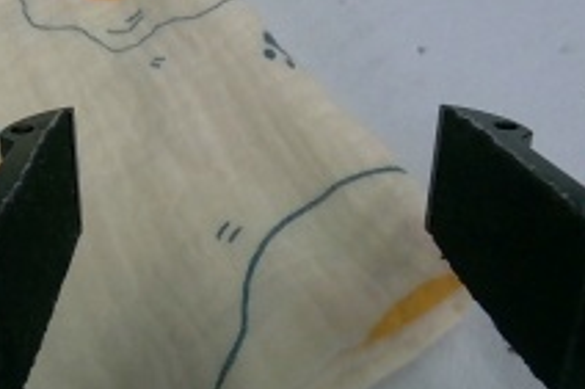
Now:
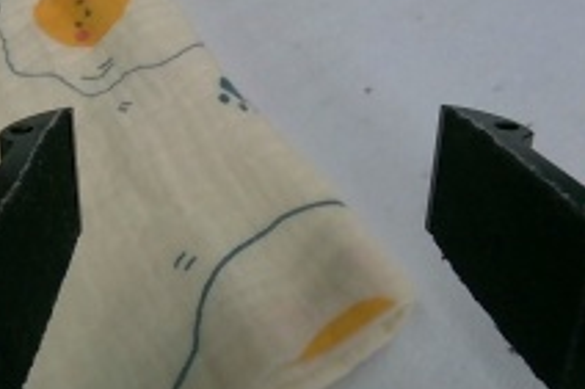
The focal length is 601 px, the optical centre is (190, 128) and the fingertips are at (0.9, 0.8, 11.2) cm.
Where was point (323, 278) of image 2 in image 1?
[387, 252]
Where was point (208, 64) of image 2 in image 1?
[249, 17]
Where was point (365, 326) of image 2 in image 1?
[437, 306]
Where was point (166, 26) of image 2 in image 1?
out of view
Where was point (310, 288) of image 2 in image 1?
[372, 263]
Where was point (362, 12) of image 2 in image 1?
out of view
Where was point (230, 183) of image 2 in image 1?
[278, 146]
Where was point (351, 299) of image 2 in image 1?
[421, 276]
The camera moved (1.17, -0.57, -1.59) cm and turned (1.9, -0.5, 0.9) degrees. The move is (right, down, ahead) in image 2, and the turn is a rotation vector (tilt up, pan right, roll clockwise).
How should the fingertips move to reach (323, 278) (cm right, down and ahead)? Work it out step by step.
Same point in image 1: (387, 252)
Lens distortion: small
With the camera's turn undone = (387, 252) rotated by (-1.9, 0.5, -0.9) degrees = (396, 270)
Disparity in x = 396 - 323 = 73 px
Pixels from centre = 396 - 190 = 206 px
Depth = (focal length × move right - pixels from centre × move ahead) / disparity = (601 × 1.17 - 206 × (-1.59)) / 73 = (703.17 - (-327.54)) / 73 = 1030.71 / 73 = 14.1 cm
Right of the camera = (x - centre x) × depth / focal length = (323 - 190) × 14.1 / 601 = 3.1 cm
Down from the camera = (y - centre y) × depth / focal length = (278 - 128) × 14.1 / 601 = 3.5 cm
Offset = (right, down, depth) - fingertips = (3.1, 3.5, 14.1) - (0.9, 0.8, 11.2) = (2.2, 2.7, 2.9) cm
Between the fingers? no
